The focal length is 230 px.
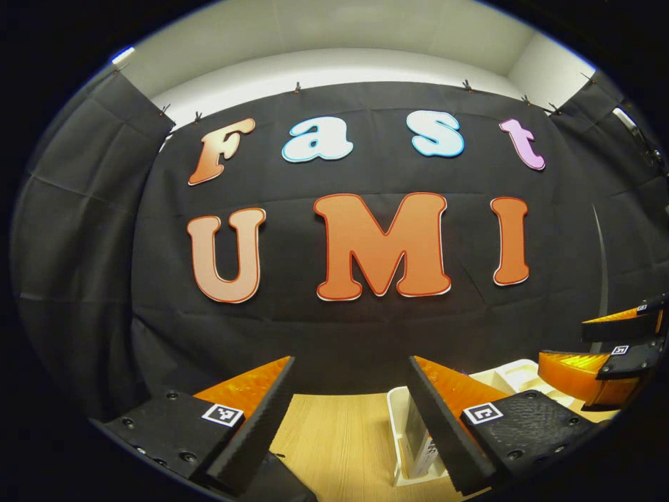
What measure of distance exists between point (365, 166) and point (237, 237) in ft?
1.481

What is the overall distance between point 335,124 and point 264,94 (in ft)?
1.300

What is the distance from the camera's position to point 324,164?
2.041 feet

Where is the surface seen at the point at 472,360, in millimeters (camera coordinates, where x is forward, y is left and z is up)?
(562, -447, -405)

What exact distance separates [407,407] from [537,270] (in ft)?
2.087

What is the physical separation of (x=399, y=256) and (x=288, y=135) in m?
0.552

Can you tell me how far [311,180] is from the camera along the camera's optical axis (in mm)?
623

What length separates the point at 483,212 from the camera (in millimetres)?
565

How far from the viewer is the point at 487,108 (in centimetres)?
55.8

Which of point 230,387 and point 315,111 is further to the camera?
point 315,111

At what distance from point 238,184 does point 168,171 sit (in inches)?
16.43

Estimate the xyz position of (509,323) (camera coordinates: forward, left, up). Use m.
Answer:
(0.546, -0.571, -0.266)

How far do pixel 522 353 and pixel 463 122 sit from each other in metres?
0.977

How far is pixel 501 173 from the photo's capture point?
21.94 inches

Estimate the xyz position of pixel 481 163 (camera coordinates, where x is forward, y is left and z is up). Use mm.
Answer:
(565, -463, 322)

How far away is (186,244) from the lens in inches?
27.14

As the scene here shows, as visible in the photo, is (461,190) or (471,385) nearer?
(471,385)

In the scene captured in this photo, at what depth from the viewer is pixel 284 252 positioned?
2.061 feet

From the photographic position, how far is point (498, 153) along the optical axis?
56.0 cm

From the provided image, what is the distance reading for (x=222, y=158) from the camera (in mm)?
682

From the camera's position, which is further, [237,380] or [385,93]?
[385,93]
